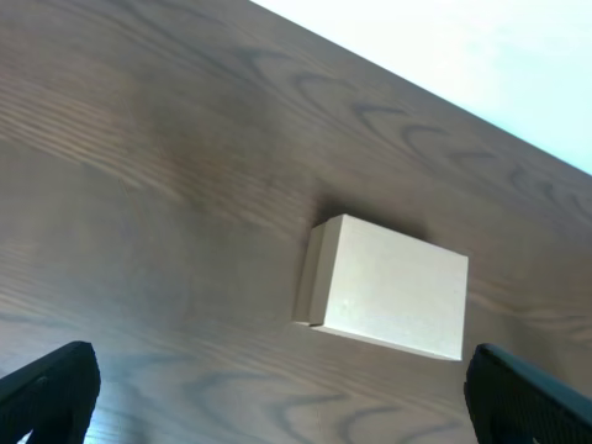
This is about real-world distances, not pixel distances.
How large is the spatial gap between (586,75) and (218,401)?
72.1 cm

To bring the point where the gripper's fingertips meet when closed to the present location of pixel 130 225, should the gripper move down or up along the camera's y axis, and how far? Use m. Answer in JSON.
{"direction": "up", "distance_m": 0.030}

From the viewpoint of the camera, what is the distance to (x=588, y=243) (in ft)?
2.628

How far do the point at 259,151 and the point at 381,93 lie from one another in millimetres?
255

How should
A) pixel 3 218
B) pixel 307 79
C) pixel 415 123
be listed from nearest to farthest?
pixel 3 218, pixel 307 79, pixel 415 123

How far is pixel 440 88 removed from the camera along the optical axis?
2.368 ft

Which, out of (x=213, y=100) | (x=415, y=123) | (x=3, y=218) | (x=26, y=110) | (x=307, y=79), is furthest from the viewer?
(x=415, y=123)

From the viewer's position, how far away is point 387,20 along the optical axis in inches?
24.29

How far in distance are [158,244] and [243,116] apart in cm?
22.2

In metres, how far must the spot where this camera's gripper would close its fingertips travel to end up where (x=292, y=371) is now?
0.460

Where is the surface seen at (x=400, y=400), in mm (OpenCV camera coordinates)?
(148, 254, 575)

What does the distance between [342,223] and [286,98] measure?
242 millimetres

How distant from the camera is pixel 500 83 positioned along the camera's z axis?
683mm

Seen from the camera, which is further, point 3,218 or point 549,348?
point 549,348

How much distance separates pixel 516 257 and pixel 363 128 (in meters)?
0.358

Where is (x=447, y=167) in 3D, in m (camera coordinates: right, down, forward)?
(0.262, -0.095, 0.706)

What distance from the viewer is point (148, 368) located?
1.514ft

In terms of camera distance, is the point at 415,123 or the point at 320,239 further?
the point at 415,123

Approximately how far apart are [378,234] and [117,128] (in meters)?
0.359

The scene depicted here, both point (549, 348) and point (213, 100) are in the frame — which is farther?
point (549, 348)

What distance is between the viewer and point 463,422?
60.6cm

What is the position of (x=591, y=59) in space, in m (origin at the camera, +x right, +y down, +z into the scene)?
(0.437, -0.241, 0.607)

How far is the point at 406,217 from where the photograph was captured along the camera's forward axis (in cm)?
64.9

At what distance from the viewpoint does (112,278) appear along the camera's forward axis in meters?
0.468

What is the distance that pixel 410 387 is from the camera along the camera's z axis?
1.920 ft

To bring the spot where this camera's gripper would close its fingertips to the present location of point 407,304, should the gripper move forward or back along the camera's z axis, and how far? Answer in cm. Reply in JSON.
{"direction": "forward", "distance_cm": 39.8}

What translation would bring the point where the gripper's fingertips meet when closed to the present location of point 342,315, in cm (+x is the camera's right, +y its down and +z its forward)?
(5.7, 7.2, 36.2)
